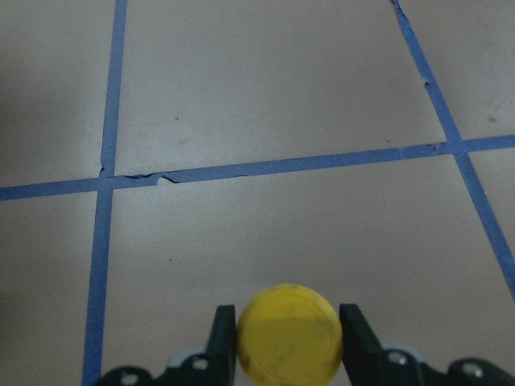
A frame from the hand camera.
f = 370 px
State the distance between the gripper fingertips and the yellow button. Tell me briefly. 2.6 centimetres from the fingertips.
